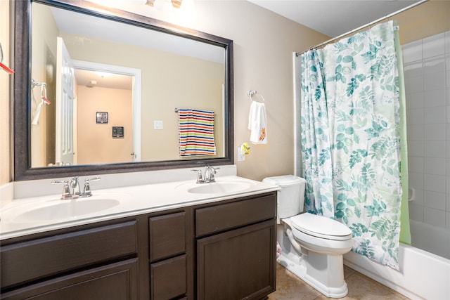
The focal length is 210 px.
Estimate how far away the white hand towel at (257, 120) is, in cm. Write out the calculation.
Edge pixels: (256, 101), (257, 144)
True size ≈ 38.9 cm
Size in the image = √((257 − 256)² + (144 − 101)²) = 43 px
Distance from the camera = focal length × true size / size in the image = 210 × 38.9 / 43 = 190.0 cm
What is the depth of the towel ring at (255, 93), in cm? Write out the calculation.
Edge pixels: (247, 95), (264, 98)
True size ≈ 15.9 cm
Size in the image = √((264 − 247)² + (98 − 95)²) = 17 px
Distance from the camera = focal length × true size / size in the image = 210 × 15.9 / 17 = 196.4 cm
